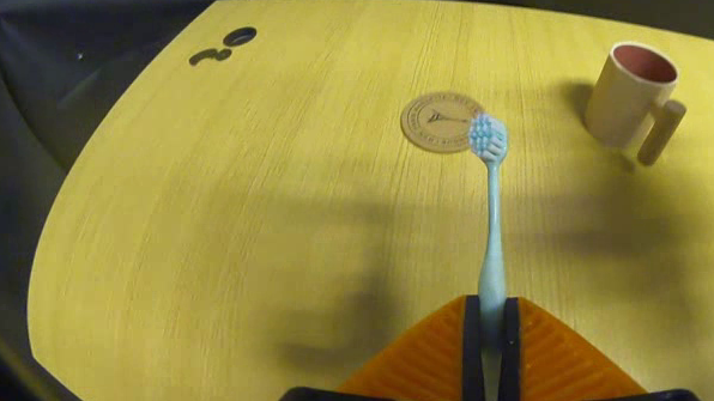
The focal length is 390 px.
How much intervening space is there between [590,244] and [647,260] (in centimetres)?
5.6

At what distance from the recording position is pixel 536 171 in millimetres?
329

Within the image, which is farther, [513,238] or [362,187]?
[362,187]

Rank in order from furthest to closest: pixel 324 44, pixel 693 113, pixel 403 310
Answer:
1. pixel 324 44
2. pixel 693 113
3. pixel 403 310

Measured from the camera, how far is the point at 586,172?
0.32 meters

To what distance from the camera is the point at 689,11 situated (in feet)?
1.19

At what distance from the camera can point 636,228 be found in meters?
0.27

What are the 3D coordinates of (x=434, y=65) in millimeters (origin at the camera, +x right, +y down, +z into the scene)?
(90, -190, 442)

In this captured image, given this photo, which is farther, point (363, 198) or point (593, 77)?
point (593, 77)

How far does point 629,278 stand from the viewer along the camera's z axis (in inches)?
9.87

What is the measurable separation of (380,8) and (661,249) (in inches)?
21.72

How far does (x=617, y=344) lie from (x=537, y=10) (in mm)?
570

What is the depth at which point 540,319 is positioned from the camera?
11.4 centimetres

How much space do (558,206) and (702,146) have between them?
8.78 inches

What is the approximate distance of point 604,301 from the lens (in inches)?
9.70

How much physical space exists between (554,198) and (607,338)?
0.15 m

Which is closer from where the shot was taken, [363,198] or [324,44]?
[363,198]

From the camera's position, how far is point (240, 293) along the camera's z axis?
0.980ft

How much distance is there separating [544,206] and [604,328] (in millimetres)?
133

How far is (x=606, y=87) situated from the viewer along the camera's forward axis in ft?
0.97

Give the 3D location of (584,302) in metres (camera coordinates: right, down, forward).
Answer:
(0.164, 0.097, 0.250)

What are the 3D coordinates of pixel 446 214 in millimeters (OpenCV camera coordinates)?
(74, 14, 318)

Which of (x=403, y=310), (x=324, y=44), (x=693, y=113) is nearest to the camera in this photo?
(x=403, y=310)
